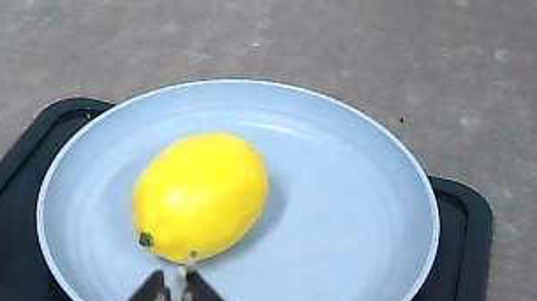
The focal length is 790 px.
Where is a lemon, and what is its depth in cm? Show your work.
Location: (199, 198)
Endpoints: (147, 248), (250, 145)
Span in pixels = √((250 − 147)² + (248 − 145)²) = 146 px
Physical span ≈ 7.2 cm
Distance from the camera = focal length × physical span / span in pixels = 790 × 7.2 / 146 = 39.0 cm
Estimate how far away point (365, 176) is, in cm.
42.5
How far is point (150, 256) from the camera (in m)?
0.395
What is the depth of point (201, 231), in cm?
36.4
